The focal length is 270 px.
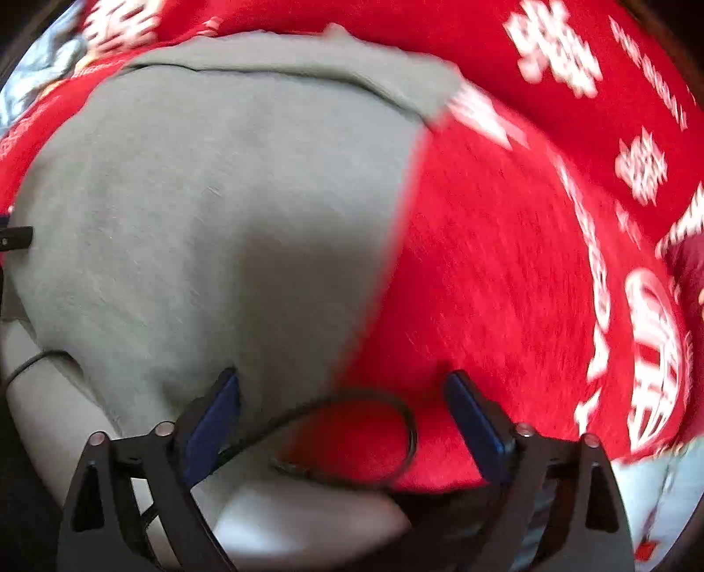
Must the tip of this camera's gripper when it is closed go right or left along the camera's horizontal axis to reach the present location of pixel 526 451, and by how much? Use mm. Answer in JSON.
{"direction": "right", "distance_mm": 52}

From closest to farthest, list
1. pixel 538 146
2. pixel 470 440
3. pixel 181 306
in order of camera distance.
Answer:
pixel 470 440
pixel 181 306
pixel 538 146

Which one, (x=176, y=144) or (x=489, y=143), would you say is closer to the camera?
(x=176, y=144)

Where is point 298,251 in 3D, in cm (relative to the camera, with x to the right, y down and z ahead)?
(-2.2, -2.2, 12.4)

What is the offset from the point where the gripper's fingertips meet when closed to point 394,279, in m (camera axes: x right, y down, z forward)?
(0.022, -0.046, 0.001)

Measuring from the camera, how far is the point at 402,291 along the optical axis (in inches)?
5.10

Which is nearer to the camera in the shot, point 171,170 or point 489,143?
point 171,170

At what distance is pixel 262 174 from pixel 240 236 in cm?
3.7

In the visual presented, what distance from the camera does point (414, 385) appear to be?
120mm

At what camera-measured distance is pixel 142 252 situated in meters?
0.112

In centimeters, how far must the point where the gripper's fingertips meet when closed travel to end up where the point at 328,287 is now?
4.3

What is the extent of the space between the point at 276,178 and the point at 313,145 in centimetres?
3.1

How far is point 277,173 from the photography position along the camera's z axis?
0.129 metres

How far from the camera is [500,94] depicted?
0.893 feet

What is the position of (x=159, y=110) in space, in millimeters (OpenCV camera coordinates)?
(-135, -137, 124)

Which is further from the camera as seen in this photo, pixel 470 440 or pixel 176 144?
pixel 176 144

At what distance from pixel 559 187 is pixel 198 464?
1.165ft

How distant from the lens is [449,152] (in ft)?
0.535

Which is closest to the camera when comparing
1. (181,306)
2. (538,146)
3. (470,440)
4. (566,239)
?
(470,440)

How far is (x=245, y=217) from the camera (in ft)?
0.401

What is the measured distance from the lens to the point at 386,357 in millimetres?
121

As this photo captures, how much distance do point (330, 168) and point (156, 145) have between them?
117 mm

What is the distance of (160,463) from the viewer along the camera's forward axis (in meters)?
0.050

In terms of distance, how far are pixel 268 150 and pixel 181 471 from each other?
0.152 meters

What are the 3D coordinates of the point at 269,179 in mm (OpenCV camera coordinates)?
(-40, -63, 127)

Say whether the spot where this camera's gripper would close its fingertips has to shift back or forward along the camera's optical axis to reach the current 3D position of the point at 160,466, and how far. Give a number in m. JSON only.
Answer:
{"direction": "back", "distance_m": 0.081}

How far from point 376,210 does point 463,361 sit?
0.295ft
